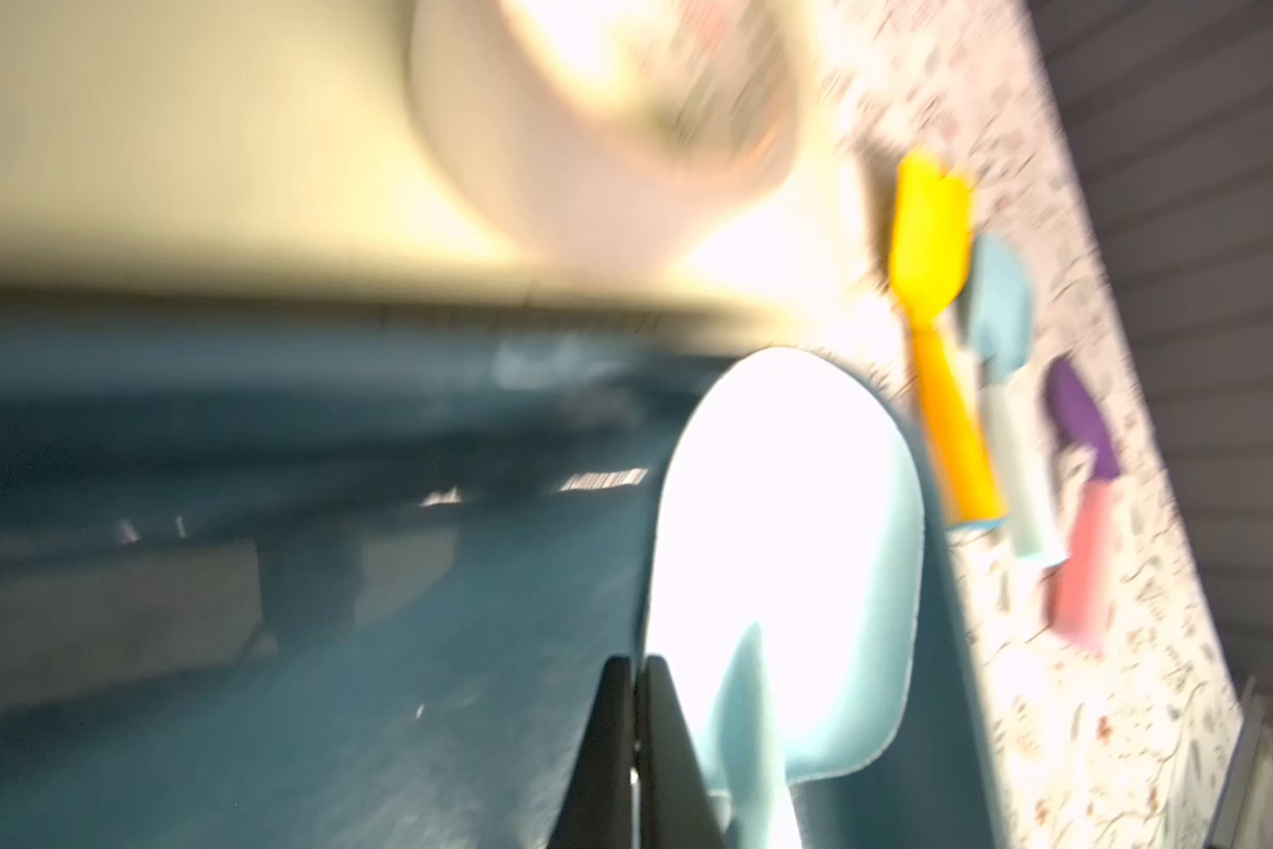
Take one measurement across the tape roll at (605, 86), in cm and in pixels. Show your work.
True span ≈ 9.8 cm
Opposite edges: (416, 109), (800, 109)
Span in pixels = 800 − 416 = 384 px
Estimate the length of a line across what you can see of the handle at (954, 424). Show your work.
True span ≈ 10.1 cm
Opposite edges: (931, 329), (979, 523)
Span in pixels = √((979 − 931)² + (523 − 329)²) = 200 px
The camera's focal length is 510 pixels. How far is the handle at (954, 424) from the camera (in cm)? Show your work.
Distance from the camera = focal length × true span ÷ span in pixels = 510 × 10.1 ÷ 200 = 25.8 cm
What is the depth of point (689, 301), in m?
0.166
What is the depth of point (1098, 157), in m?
0.519
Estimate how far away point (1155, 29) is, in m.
0.469
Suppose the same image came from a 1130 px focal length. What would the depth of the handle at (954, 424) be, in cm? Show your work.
Distance from the camera = focal length × true span ÷ span in pixels = 1130 × 10.1 ÷ 200 = 57.1 cm
